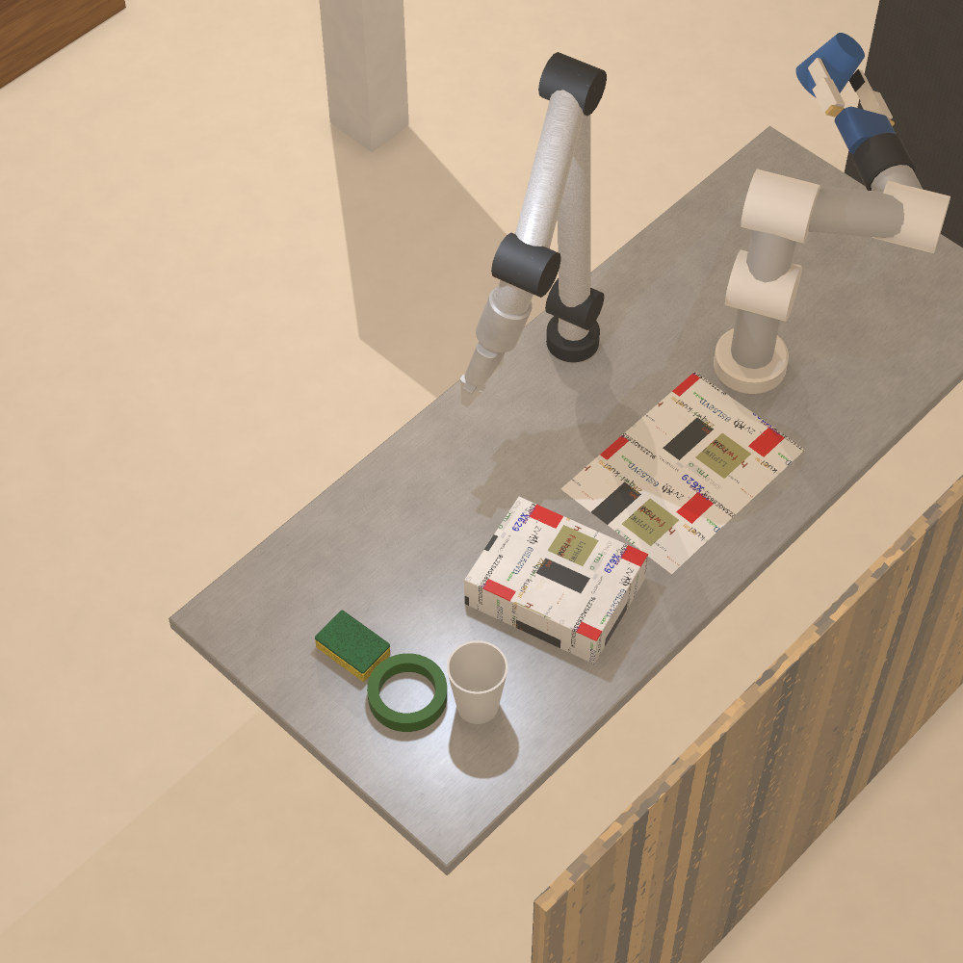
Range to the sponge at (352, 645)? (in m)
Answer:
2.71
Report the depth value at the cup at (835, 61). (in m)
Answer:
2.95
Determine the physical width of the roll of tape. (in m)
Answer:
0.11
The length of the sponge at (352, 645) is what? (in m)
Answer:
0.09
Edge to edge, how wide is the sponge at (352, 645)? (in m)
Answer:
0.06
